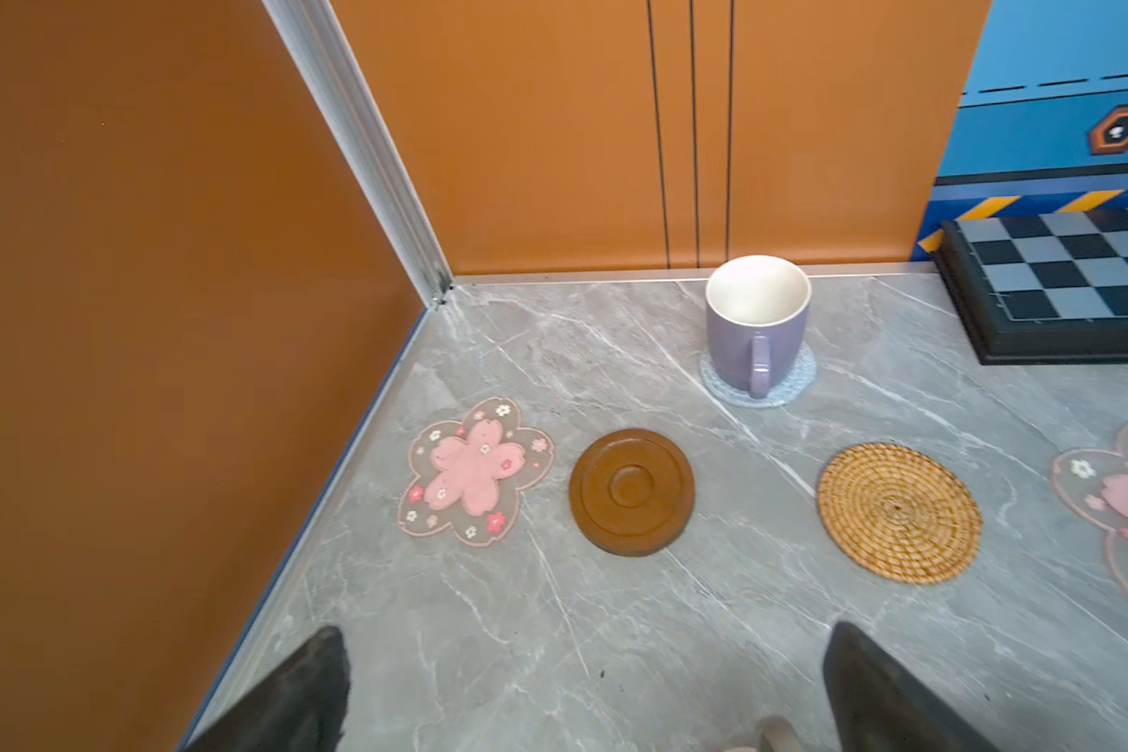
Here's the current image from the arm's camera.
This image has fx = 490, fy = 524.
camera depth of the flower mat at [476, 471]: 0.474 m
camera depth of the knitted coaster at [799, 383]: 0.462 m
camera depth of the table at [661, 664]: 0.342 m
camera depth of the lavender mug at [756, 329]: 0.398 m
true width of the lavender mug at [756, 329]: 0.082 m
